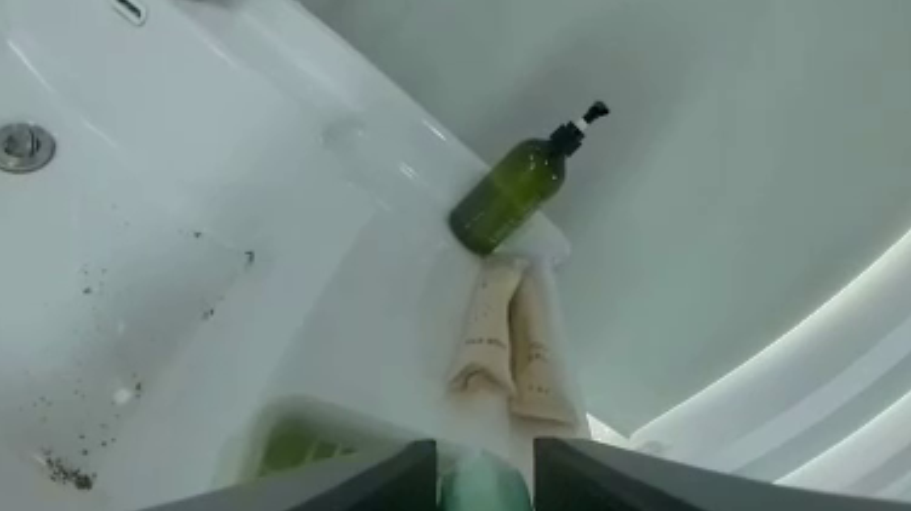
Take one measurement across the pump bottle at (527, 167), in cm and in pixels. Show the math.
Physical span ≈ 5.9 cm
Edge pixels: (509, 149), (553, 194)
Span in pixels = √((553 - 509)² + (194 - 149)²) = 63 px
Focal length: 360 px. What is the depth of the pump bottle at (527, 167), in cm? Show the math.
Depth = focal length · physical span / span in pixels = 360 · 5.9 / 63 = 33.7 cm
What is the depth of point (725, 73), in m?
0.51
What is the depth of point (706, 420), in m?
0.88
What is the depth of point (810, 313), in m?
0.78
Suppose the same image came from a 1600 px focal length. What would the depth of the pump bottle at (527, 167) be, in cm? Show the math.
Depth = focal length · physical span / span in pixels = 1600 · 5.9 / 63 = 149.8 cm
